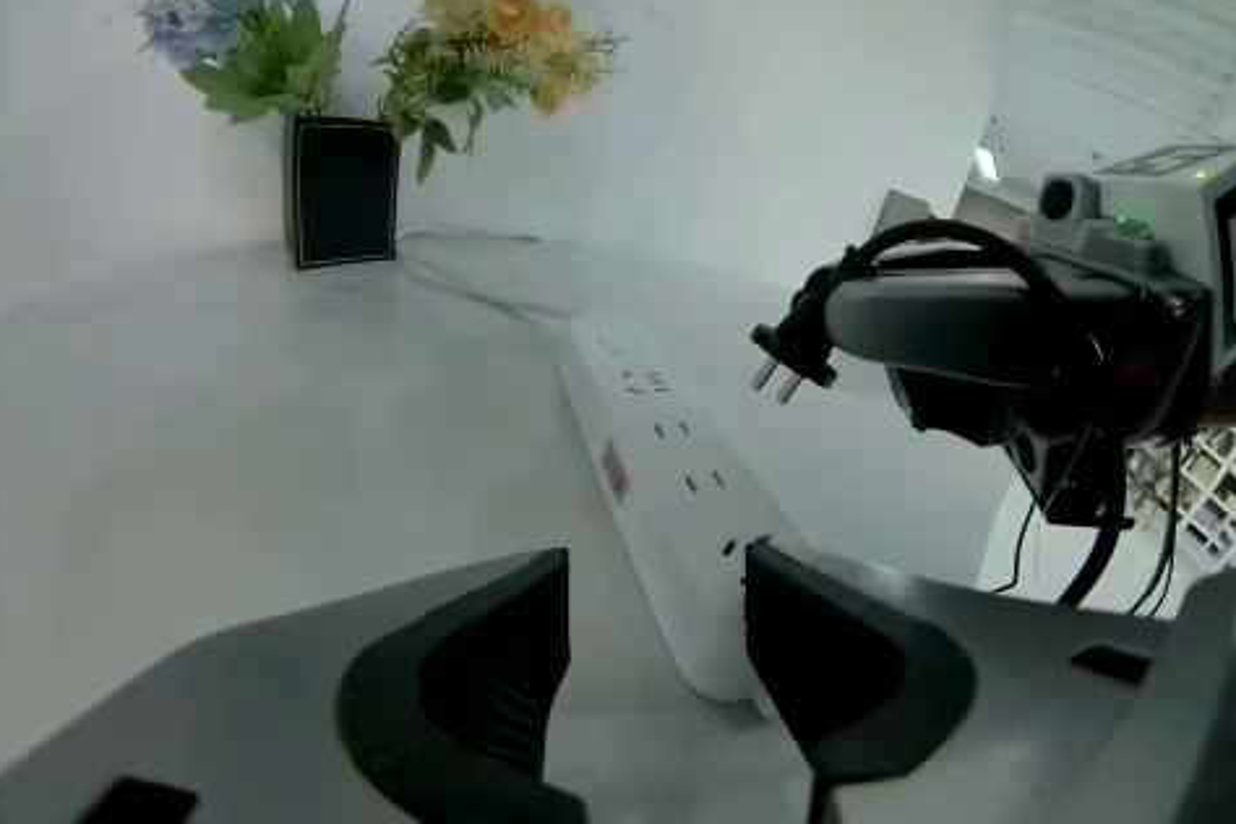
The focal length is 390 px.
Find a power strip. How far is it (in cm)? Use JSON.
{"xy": [668, 478], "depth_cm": 14.8}
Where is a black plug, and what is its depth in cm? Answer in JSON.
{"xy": [796, 350], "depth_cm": 13.5}
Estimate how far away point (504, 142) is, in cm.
40.7
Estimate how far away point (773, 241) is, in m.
0.835
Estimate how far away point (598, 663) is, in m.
0.110
